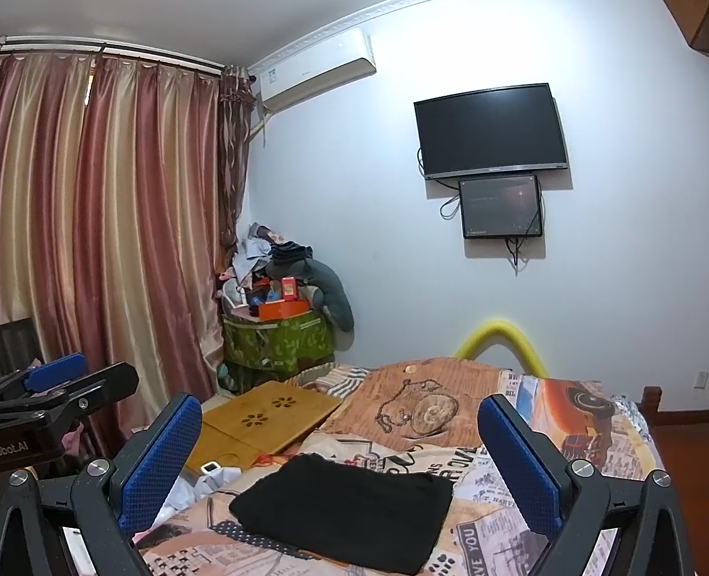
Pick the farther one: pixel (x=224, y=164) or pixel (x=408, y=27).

pixel (x=224, y=164)

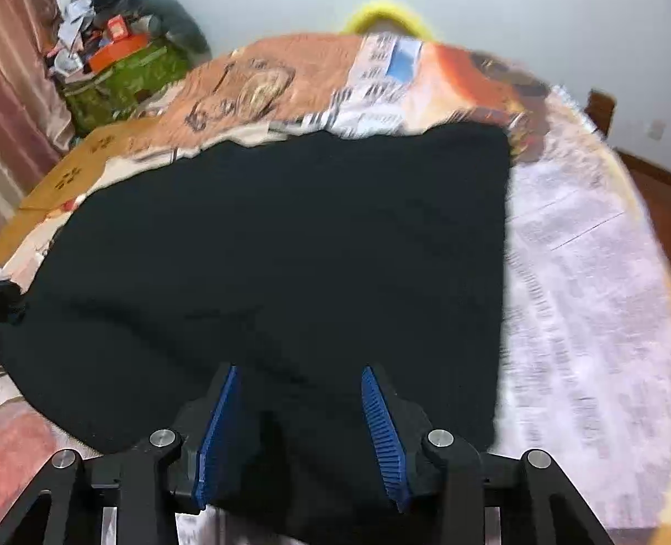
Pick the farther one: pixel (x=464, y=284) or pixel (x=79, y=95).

pixel (x=79, y=95)

